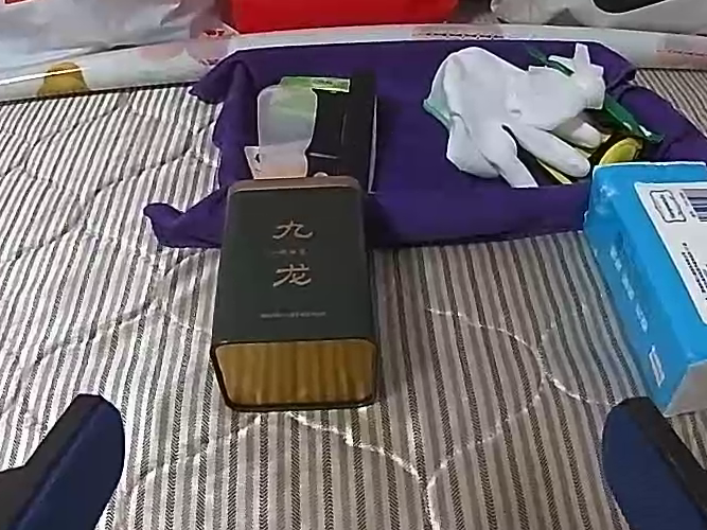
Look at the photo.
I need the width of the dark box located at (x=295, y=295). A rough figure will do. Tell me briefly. Maybe 3 inches.
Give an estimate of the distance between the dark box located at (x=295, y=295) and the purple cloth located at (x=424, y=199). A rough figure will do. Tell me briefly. Roughly 5 inches.
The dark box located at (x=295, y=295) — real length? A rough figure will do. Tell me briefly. Approximately 5 inches.
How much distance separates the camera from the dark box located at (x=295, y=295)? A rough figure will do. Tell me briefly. 12 inches, roughly.
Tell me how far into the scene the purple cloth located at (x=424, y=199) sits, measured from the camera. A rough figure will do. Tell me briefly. Roughly 16 inches from the viewpoint.
